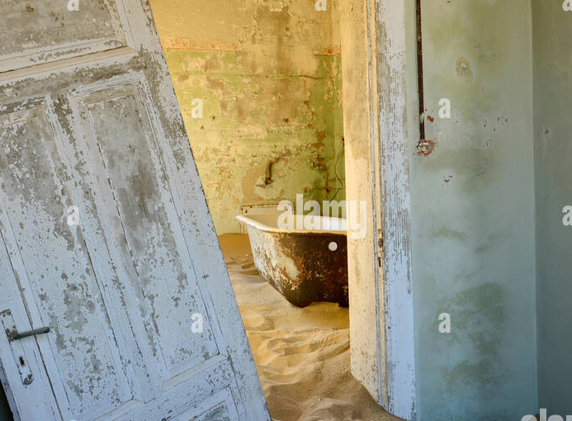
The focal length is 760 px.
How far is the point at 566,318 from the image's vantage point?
152 inches

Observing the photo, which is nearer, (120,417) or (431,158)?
(120,417)

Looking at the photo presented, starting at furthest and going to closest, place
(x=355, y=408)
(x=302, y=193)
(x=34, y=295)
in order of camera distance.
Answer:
1. (x=302, y=193)
2. (x=355, y=408)
3. (x=34, y=295)

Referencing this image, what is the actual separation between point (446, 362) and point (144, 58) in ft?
6.96

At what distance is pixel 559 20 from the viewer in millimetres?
3863

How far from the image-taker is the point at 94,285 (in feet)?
9.99

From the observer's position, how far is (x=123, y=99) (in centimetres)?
322

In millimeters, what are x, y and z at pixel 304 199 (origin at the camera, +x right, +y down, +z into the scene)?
(236, -132, 9382)

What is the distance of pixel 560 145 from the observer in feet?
12.7

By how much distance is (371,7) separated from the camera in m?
3.80

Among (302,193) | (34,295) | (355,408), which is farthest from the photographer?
(302,193)

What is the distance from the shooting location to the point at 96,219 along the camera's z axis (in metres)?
3.09

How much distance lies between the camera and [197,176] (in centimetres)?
327

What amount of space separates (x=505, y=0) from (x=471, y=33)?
0.92 ft

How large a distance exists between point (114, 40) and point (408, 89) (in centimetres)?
145

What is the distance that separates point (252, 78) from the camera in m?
9.18

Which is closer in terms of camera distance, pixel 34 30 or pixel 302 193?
pixel 34 30

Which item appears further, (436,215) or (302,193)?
(302,193)

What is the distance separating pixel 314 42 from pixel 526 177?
5.85 m

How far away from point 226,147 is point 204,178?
457mm

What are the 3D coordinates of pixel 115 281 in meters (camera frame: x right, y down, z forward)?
(-0.68, 0.29, 3.09)

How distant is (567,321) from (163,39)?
618 cm

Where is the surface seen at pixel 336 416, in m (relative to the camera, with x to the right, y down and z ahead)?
(0.25, 1.02, 3.74)
